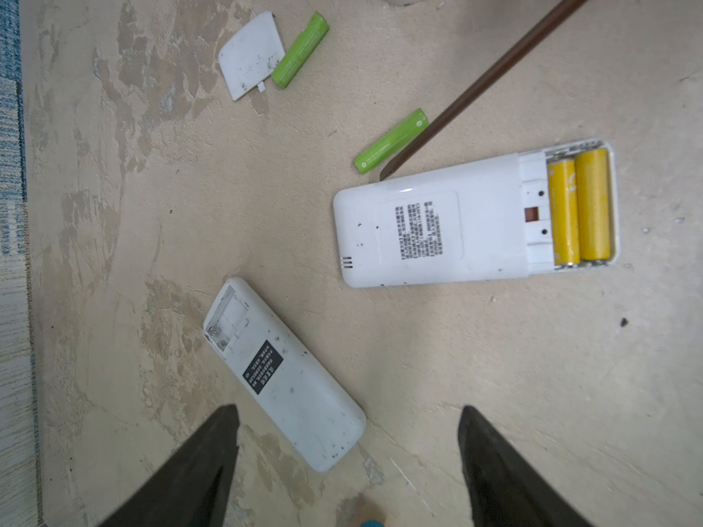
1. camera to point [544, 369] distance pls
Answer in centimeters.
It's 15.1 centimeters away.
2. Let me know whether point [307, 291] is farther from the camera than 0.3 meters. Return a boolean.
False
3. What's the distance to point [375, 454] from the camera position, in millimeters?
Roughly 196 millimeters.
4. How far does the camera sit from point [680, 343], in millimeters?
I'd say 130 millimeters.
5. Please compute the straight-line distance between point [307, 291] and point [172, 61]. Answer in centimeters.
Straight line: 19.8 centimeters.
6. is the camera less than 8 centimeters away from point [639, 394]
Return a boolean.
False
